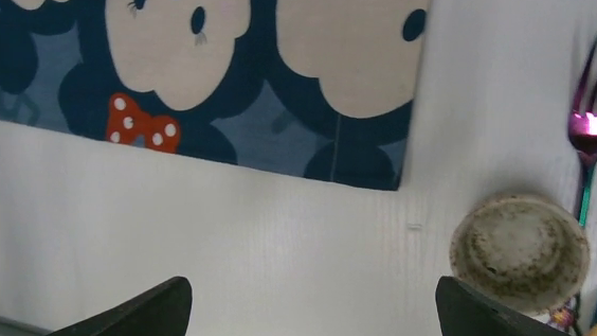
Within the frame, could more equal-width items be lined up side by side to the left of the speckled cup than to its right?
yes
Is 'go right' good advice for getting the gripper to the speckled cup, judging by the camera view?
yes
